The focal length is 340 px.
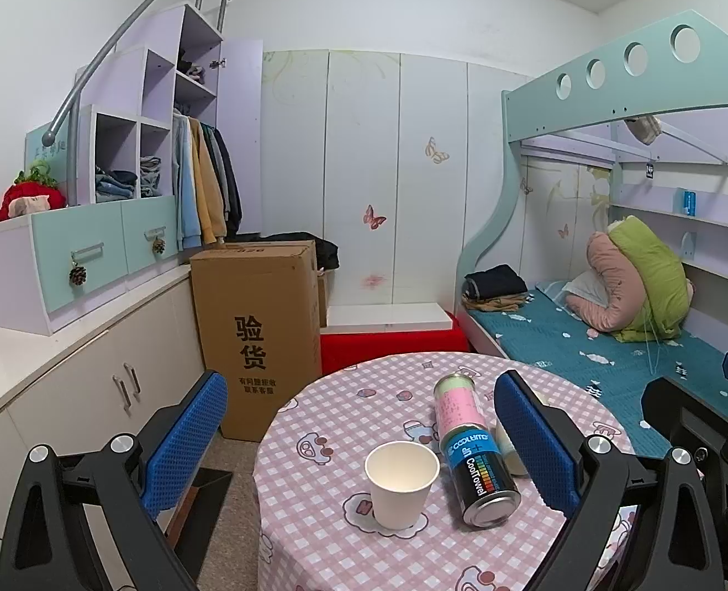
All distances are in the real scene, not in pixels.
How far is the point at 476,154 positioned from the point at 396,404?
1.65 meters

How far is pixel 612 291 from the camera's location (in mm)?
1325

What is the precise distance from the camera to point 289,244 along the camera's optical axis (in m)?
1.33

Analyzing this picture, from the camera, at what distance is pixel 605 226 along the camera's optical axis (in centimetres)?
188.6

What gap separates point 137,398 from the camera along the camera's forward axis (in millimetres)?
769

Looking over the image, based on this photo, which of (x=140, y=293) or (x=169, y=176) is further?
(x=169, y=176)

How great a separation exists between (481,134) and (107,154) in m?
1.84

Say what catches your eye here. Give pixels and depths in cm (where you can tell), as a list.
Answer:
- tall cardboard box [257,342]: 120.9 cm
- white paper cup [402,484]
- low red bench [388,347]
- long can [471,452]: 34.0 cm
- pink checked cloth [338,574]

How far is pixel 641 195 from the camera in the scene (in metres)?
1.55

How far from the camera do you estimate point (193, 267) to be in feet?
3.64

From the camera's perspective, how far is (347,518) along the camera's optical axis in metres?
0.32

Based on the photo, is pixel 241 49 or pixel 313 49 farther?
pixel 313 49

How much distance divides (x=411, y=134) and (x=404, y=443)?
5.605ft

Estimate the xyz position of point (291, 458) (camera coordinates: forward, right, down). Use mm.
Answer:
(415, -96, 222)

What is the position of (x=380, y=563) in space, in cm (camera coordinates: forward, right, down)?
(26.2, 1.7, 27.0)

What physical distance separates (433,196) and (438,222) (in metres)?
0.15

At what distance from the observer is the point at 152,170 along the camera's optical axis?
1063mm

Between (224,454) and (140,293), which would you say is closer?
(140,293)
